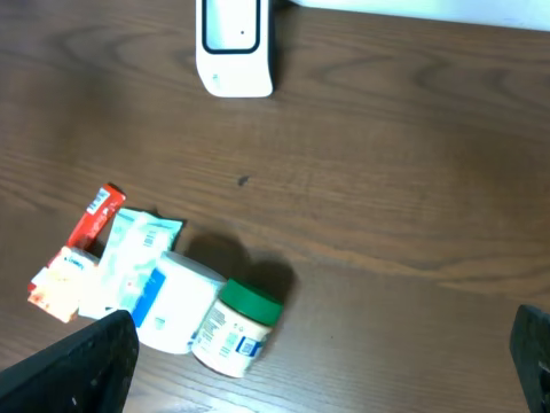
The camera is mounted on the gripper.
### How far does the green lid lie from the point of view of this shot?
Its depth is about 0.377 m.

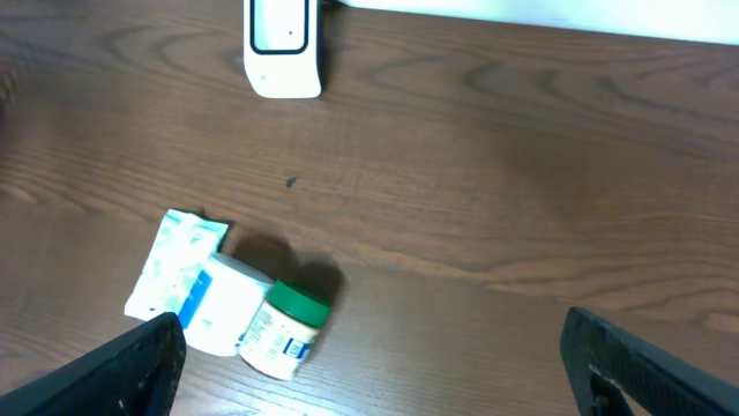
### How far does the green lid lie from the point of view of this shot?
Its depth is about 0.376 m.

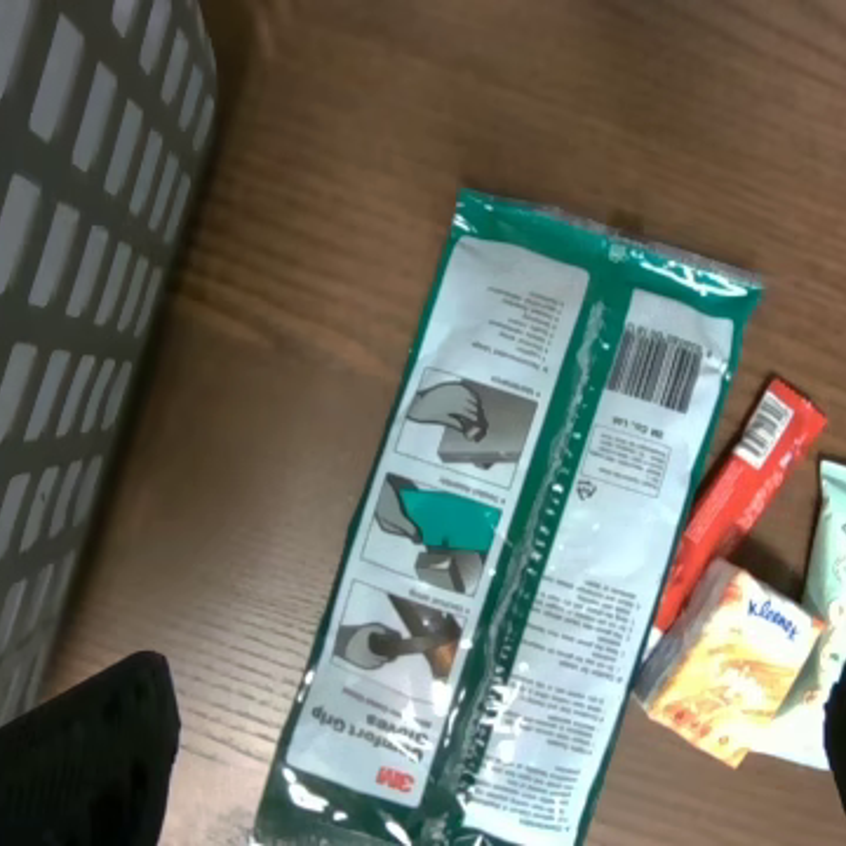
### How far does the green packet @ column 450, row 736 lie from the point of view of this shot?
Its depth is about 0.319 m.

